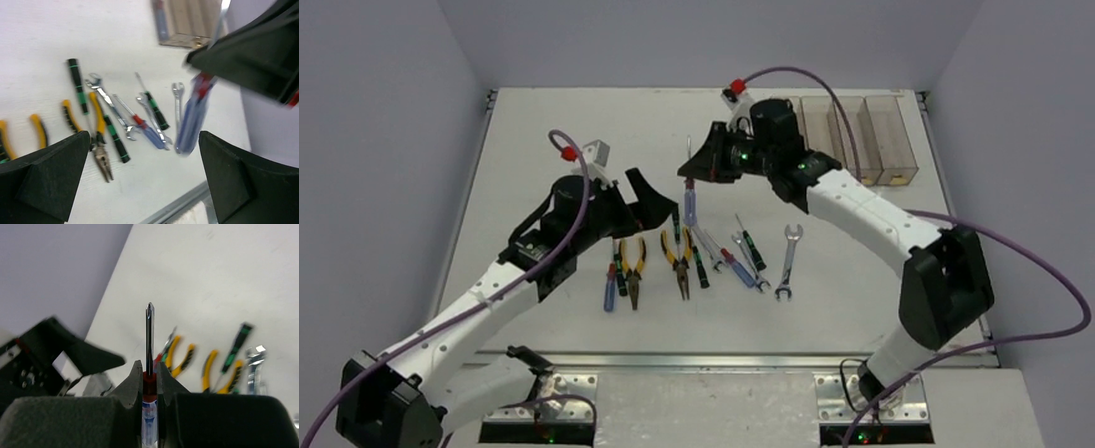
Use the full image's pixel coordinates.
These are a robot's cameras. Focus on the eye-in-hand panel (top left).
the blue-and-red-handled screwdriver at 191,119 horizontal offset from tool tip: right: 0.044 metres
